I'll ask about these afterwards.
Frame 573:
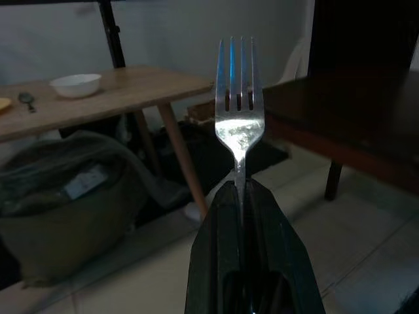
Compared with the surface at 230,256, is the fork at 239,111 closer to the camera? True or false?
False.
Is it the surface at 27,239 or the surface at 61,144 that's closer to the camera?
The surface at 27,239.
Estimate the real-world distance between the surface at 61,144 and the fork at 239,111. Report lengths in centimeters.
Roughly 108.8 centimetres.
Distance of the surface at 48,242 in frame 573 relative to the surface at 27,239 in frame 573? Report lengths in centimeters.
Roughly 6.0 centimetres.
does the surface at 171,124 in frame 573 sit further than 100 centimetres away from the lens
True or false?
False.
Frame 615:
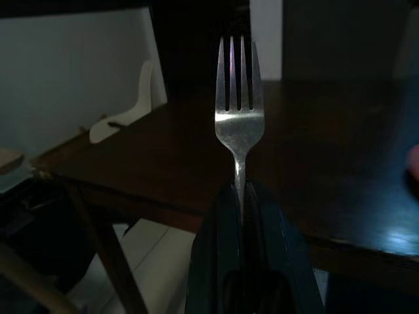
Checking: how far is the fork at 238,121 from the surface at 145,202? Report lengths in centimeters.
Roughly 28.4 centimetres.
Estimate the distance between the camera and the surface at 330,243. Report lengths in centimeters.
Roughly 26.4 centimetres.
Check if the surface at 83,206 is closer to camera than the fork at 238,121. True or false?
False.
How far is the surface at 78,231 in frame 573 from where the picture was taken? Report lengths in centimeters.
Roughly 86.7 centimetres.
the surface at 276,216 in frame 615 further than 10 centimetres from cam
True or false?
False.
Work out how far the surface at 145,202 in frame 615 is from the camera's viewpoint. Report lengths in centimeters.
Roughly 37.1 centimetres.
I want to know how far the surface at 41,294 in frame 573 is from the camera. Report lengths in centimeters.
Roughly 91.8 centimetres.
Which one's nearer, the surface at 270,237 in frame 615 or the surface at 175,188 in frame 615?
The surface at 270,237 in frame 615.
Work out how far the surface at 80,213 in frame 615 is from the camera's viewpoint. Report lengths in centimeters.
Roughly 50.3 centimetres.
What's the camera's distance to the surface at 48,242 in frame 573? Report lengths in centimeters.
Roughly 84.9 centimetres.
